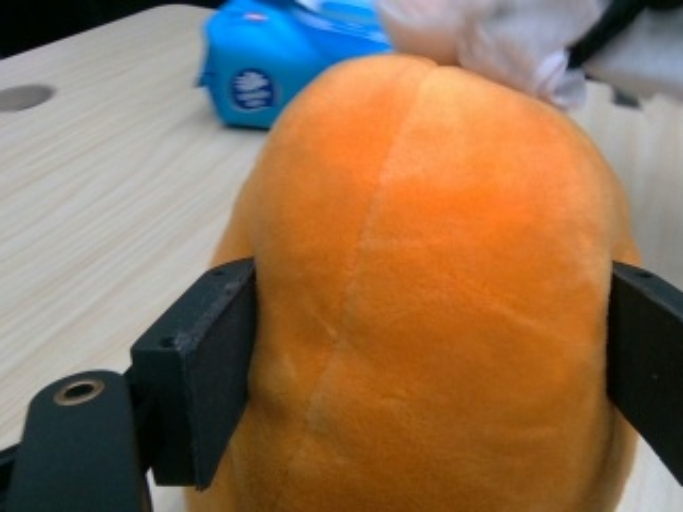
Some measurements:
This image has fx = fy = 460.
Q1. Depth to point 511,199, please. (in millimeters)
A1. It's about 74 millimeters away.

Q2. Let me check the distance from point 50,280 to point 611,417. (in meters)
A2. approx 0.247 meters

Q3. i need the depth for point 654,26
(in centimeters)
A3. Roughly 11.0 centimeters from the viewpoint.

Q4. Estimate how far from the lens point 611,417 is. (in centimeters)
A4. 8.1 centimeters or so.

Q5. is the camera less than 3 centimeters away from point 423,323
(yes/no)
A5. No

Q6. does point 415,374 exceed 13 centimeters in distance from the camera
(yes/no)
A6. No

